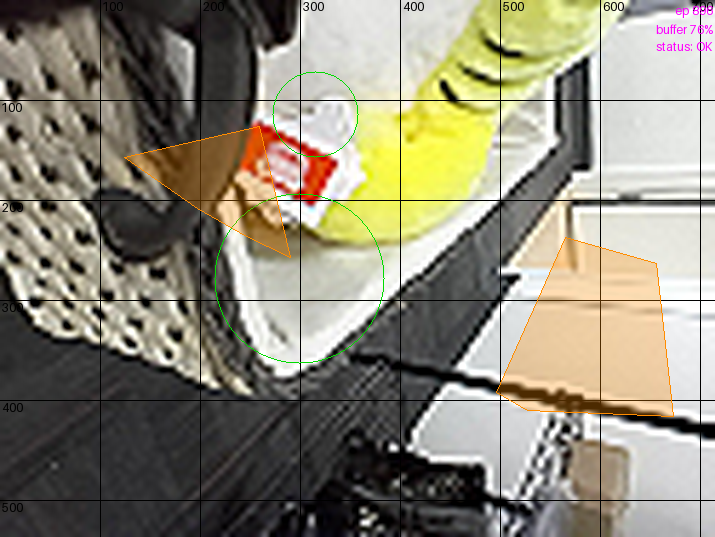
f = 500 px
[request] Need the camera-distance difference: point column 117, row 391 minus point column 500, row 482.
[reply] Something like -45 centimetres.
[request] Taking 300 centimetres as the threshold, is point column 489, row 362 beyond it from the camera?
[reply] nope
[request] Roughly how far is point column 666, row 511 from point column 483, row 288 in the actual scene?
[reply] Somewhere around 109 centimetres.
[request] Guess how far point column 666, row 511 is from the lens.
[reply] I'd say 109 centimetres.
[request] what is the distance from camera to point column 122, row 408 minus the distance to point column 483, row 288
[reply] Just about -128 centimetres.
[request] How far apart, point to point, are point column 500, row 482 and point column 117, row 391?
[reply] Somewhere around 93 centimetres.
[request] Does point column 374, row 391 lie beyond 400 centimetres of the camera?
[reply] nope
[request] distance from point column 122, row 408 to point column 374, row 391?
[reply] 77 centimetres
